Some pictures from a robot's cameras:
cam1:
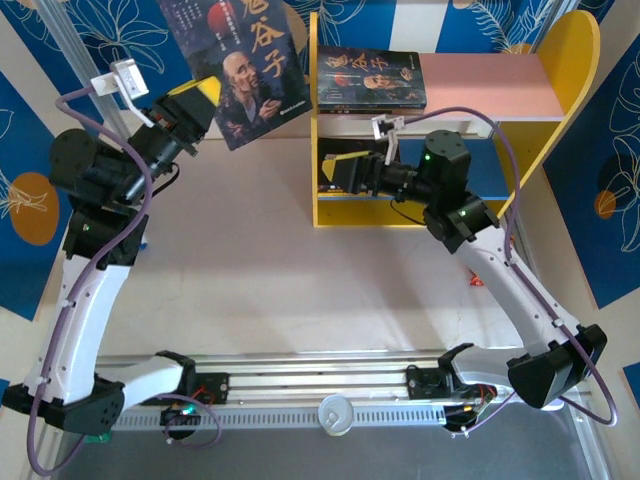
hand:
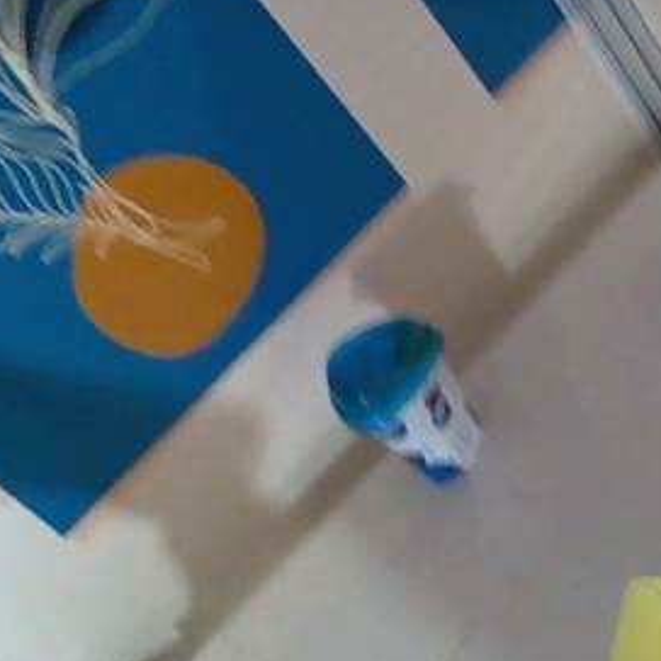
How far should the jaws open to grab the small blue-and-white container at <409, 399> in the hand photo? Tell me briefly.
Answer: Around 90 millimeters, I'd say.
